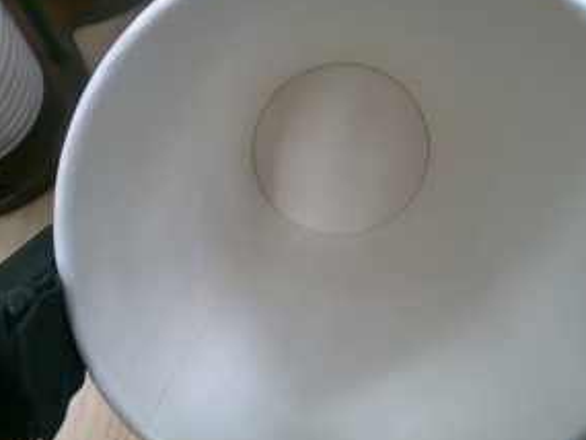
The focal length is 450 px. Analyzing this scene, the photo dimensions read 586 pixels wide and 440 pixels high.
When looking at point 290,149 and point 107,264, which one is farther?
point 290,149

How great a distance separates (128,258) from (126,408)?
0.087 ft

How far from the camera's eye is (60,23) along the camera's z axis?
19.1cm

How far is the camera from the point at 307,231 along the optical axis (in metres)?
0.146

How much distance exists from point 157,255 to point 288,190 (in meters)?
0.064

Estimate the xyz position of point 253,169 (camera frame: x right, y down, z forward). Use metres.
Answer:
(-0.013, -0.016, 0.141)

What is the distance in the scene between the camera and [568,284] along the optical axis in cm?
8.0

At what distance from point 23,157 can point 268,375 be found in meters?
0.144

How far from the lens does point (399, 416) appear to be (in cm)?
8.5

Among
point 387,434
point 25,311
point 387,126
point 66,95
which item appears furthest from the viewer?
point 66,95

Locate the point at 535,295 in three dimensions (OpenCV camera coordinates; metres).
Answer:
(0.045, 0.014, 0.085)

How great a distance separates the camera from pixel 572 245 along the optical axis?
8.0cm

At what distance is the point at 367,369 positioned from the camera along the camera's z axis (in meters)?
0.095

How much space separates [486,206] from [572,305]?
0.096 ft

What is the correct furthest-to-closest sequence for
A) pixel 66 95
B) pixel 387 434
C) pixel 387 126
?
pixel 66 95, pixel 387 126, pixel 387 434

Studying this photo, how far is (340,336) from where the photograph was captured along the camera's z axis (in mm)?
102

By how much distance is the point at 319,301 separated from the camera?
114mm

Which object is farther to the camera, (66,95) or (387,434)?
(66,95)

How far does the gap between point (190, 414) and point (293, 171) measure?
3.30 inches

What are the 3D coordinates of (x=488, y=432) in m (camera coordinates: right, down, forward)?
(0.033, 0.036, 0.077)

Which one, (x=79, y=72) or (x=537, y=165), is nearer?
(x=537, y=165)

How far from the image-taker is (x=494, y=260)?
96 millimetres
